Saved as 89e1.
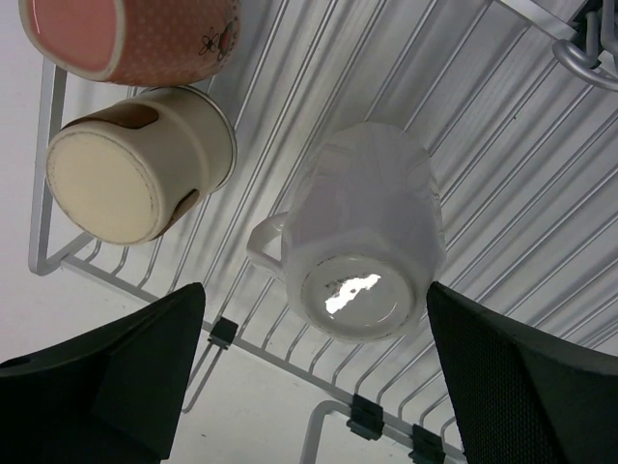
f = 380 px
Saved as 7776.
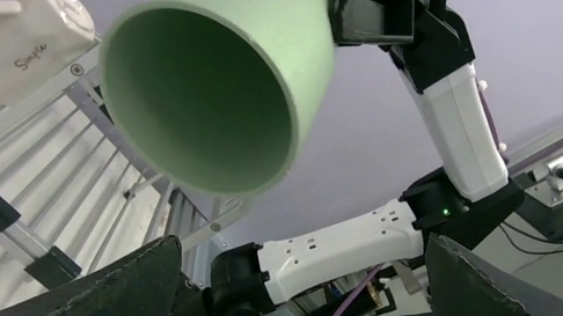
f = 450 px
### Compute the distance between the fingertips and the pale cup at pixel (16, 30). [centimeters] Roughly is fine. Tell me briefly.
About 40 cm straight-line.

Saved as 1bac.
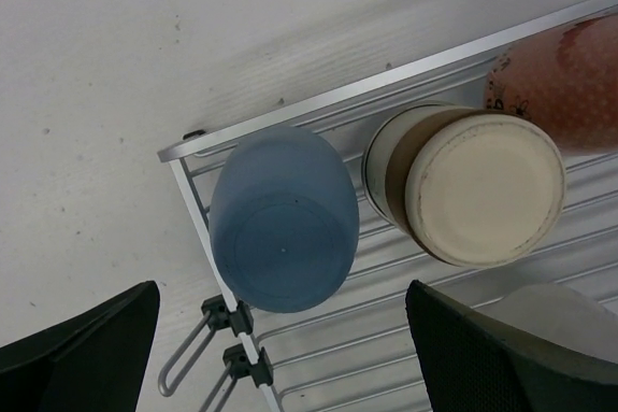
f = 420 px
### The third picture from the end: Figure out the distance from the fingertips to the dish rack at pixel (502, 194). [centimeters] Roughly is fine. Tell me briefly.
It measures 20 cm.

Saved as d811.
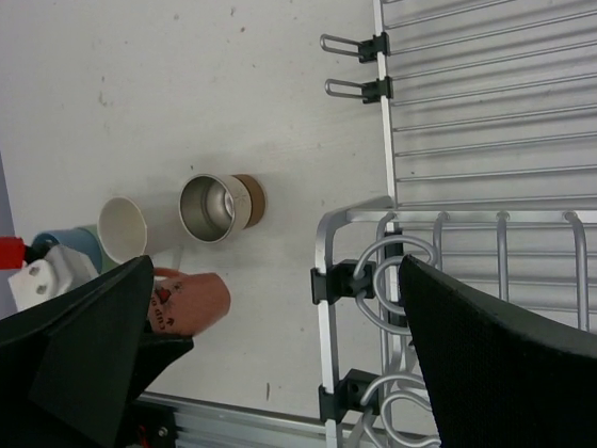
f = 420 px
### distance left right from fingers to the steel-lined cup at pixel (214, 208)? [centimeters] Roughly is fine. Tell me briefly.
Best guess: 8 cm left.

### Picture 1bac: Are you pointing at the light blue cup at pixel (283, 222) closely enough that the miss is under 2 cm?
Yes.

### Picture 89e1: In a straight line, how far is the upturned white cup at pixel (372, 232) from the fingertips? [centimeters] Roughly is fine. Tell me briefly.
3 cm, roughly.

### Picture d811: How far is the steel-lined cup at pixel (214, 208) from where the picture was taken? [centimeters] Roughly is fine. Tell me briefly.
52 cm.

